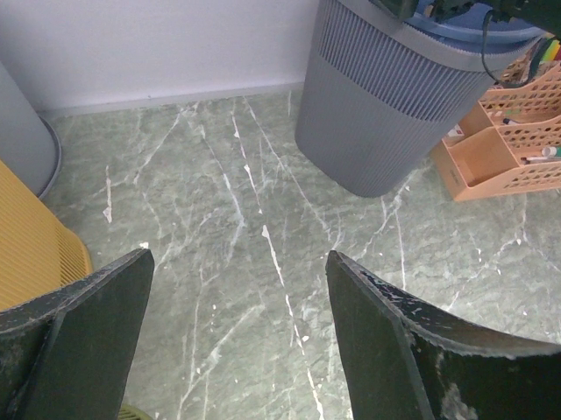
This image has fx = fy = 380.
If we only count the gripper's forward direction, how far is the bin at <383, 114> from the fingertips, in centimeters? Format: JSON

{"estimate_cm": 31.0}

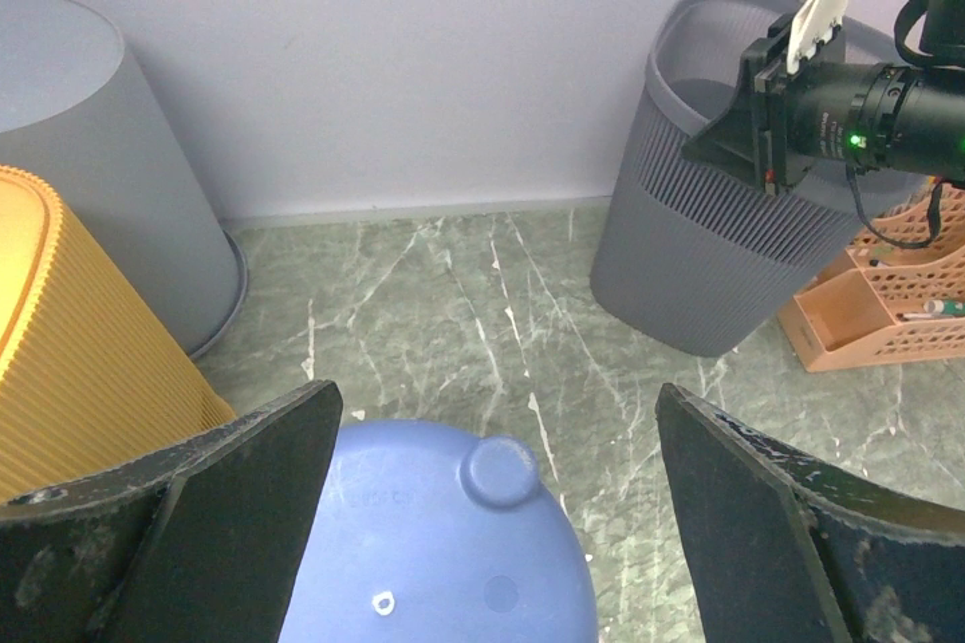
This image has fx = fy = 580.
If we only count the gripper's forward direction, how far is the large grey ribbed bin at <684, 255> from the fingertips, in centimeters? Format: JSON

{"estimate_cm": 31.8}

